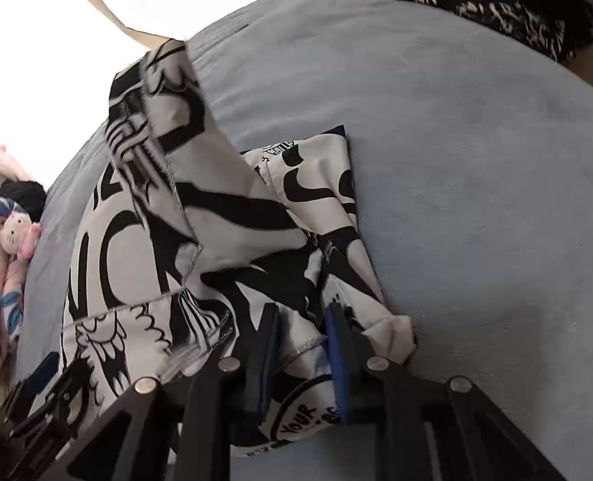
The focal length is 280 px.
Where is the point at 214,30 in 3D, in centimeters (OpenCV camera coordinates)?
(-26.0, -65.5, 66.2)

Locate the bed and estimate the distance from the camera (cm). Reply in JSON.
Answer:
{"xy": [482, 199], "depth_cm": 14.4}

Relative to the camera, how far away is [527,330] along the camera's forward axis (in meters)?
0.100

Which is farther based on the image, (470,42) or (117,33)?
(117,33)

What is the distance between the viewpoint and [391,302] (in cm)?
14.5

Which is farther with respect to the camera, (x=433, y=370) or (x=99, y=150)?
(x=99, y=150)

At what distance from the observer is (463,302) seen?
0.126 metres

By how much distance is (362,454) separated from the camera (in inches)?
4.26

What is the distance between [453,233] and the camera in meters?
0.145

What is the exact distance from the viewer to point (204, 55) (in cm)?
55.5

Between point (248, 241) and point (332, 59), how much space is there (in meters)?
0.292

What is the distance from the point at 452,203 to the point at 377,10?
386 millimetres

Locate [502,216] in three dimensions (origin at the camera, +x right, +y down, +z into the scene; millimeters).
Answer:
(124, -14, 133)

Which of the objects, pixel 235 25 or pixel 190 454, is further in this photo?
pixel 235 25

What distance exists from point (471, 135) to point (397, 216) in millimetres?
92

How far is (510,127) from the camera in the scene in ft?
0.501

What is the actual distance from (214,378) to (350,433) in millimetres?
96

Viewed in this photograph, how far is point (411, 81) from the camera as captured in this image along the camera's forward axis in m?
0.218
